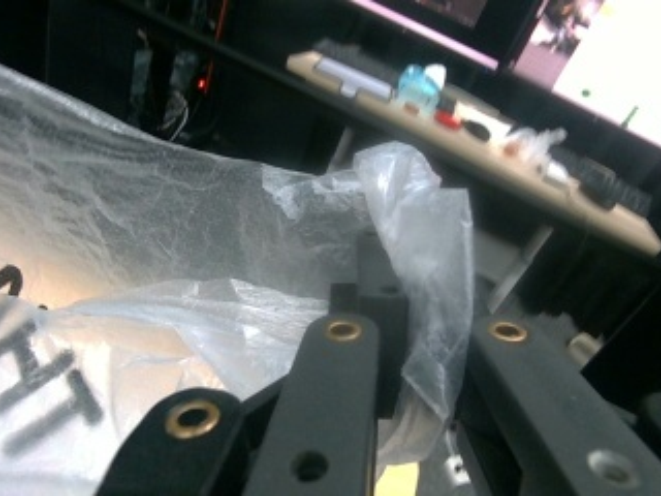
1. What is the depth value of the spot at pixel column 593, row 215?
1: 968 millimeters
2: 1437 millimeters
1
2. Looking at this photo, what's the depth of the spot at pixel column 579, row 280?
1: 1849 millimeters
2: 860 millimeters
1
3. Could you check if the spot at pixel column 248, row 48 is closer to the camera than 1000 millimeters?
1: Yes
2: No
2
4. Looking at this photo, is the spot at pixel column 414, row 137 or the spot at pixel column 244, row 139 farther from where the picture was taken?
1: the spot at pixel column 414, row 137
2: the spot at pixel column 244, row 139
2
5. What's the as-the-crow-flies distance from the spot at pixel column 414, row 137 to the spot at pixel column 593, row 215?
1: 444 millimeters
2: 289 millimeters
1
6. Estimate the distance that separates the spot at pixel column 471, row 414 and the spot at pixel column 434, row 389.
7 millimeters
